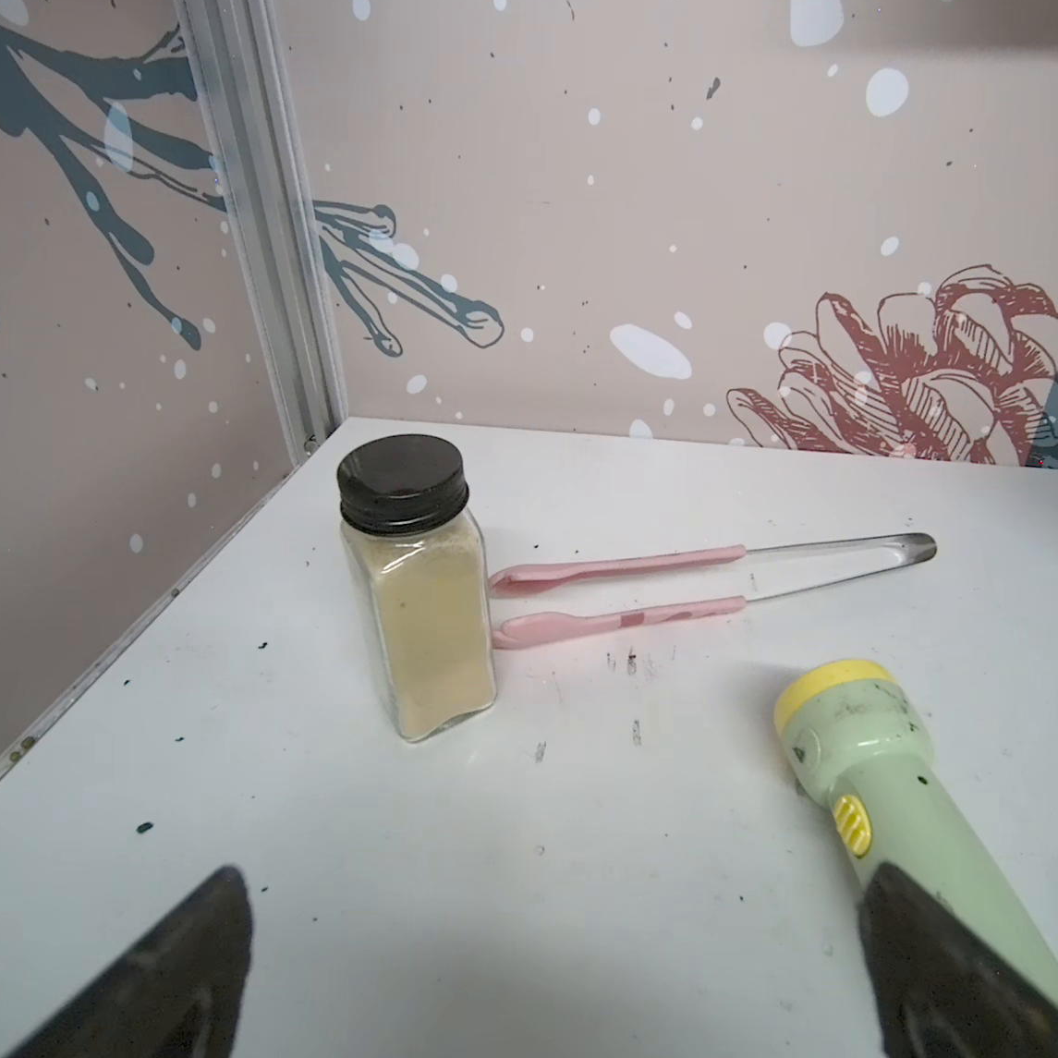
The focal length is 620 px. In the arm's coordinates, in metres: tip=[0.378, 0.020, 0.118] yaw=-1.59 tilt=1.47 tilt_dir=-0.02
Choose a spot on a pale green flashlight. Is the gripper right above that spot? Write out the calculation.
Pale green flashlight: pixel (879, 761)
Where the gripper would land: below the image
Gap right in the image ≈ 0.104 m
Gap up in the image ≈ 0.076 m
Image right, in the arm's axes = (cos(yaw), sin(yaw)) = (cos(-1.59), sin(-1.59)) = (-0.019, -1.000)
Image up, in the arm's axes = (-sin(yaw), cos(yaw)) = (1.000, -0.019)
Move = gap right × image right + gap up × image up = 0.104 × (-0.019, -1.000) + 0.076 × (1.000, -0.019) = (0.074, -0.105) m
Target = tip + move = (0.378, 0.020) + (0.074, -0.105) = (0.452, -0.085) m
Distance to move = √(0.074² + (-0.105)²) = 0.128 m
Lined up (within 0.02 m)? 0.128 ≥ 0.02, so no
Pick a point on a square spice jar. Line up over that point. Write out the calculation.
Square spice jar: pixel (421, 589)
Where the gripper would land: below the image
Gap right in the image ≈ -0.043 m
Gap up in the image ≈ 0.115 m
Image right, in the arm's axes = (cos(yaw), sin(yaw)) = (cos(-1.59), sin(-1.59)) = (-0.019, -1.000)
Image up, in the arm's axes = (-sin(yaw), cos(yaw)) = (1.000, -0.019)
Move = gap right × image right + gap up × image up = -0.043 × (-0.019, -1.000) + 0.115 × (1.000, -0.019) = (0.116, 0.041) m
Target = tip + move = (0.378, 0.020) + (0.116, 0.041) = (0.494, 0.061) m
Distance to move = √(0.116² + 0.041²) = 0.123 m
Lined up to begin with (within 0.02 m)? 0.123 ≥ 0.02, so no
